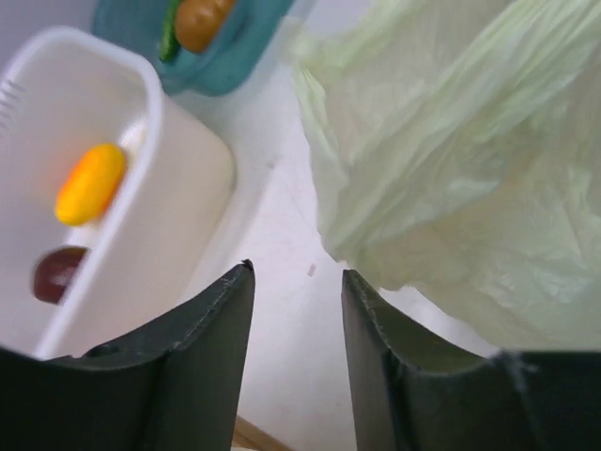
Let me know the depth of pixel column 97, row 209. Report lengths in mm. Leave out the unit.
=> 530
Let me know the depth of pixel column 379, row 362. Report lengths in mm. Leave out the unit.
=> 67
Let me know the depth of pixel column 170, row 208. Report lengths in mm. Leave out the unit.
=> 382
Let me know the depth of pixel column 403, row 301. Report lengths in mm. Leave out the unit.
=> 351
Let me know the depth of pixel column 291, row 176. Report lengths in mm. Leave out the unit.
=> 433
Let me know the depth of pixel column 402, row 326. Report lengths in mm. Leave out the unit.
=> 90
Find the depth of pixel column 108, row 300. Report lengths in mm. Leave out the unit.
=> 366
